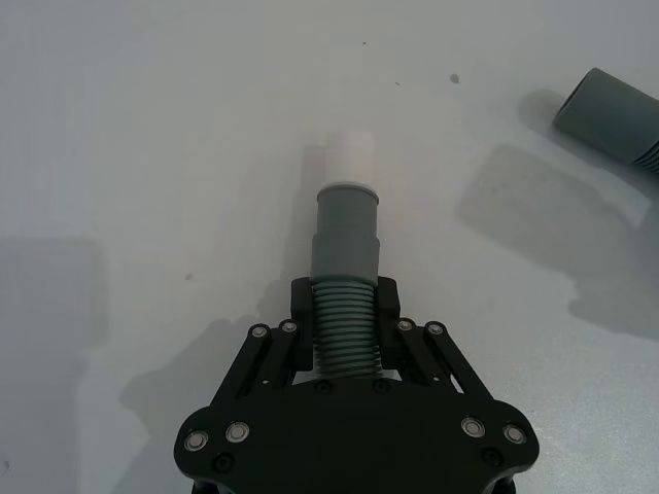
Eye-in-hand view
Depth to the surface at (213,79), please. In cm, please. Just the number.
21.7
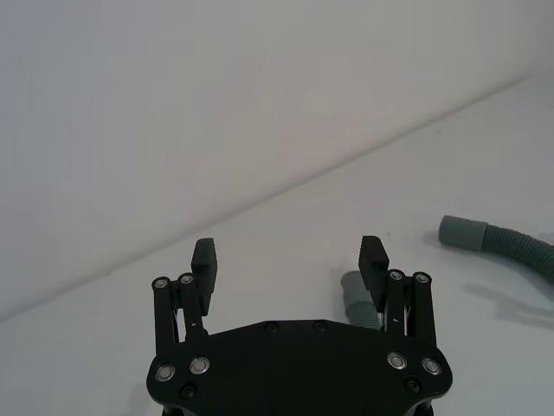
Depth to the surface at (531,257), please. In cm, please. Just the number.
28.0
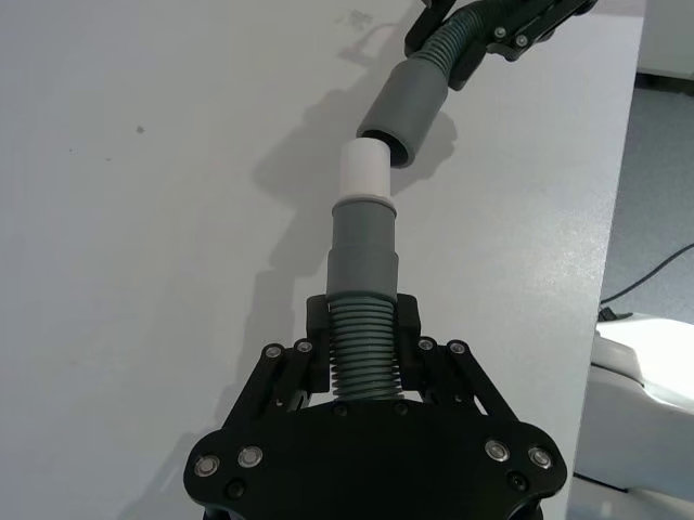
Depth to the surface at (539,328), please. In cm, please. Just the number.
28.3
